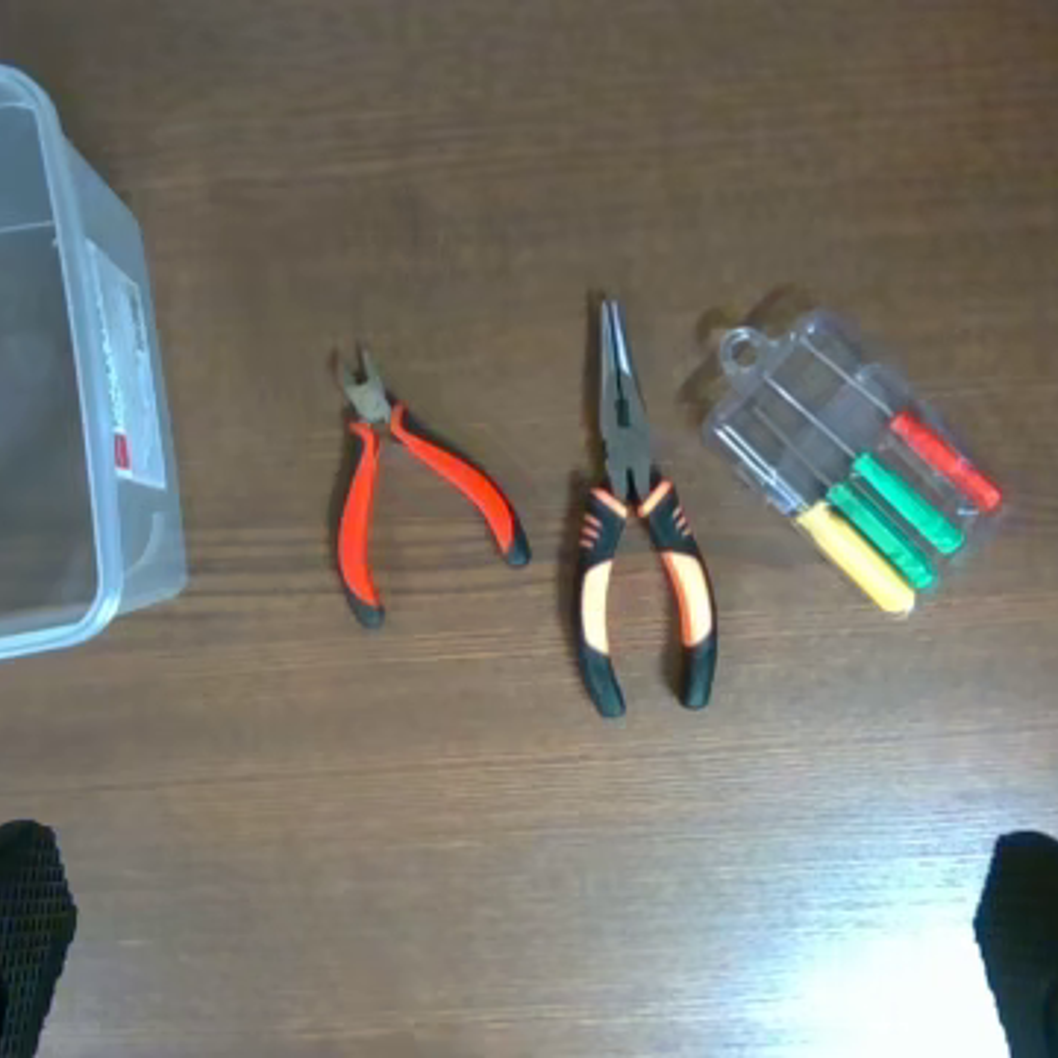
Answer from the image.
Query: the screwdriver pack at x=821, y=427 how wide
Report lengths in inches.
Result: 3.0 in.
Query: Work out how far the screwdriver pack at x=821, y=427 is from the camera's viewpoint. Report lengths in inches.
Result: 15.5 in.
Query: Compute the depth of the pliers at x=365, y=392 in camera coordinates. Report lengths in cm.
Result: 39.1 cm.
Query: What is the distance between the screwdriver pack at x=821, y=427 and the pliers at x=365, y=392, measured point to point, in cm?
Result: 18.8 cm.
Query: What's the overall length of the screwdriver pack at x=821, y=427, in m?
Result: 0.135 m.
